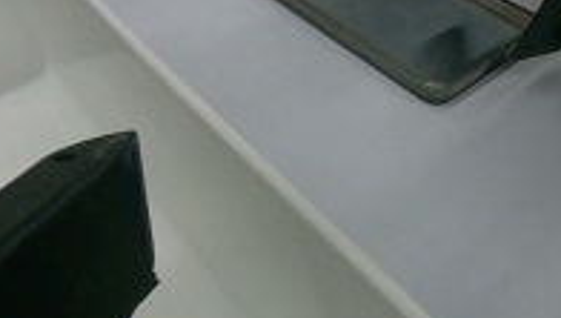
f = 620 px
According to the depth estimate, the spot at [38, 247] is 73 mm from the camera.
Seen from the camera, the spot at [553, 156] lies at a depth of 240 mm.
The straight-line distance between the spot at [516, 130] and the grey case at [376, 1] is 111 mm.
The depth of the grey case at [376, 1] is 322 mm.
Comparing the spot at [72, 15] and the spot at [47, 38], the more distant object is the spot at [47, 38].
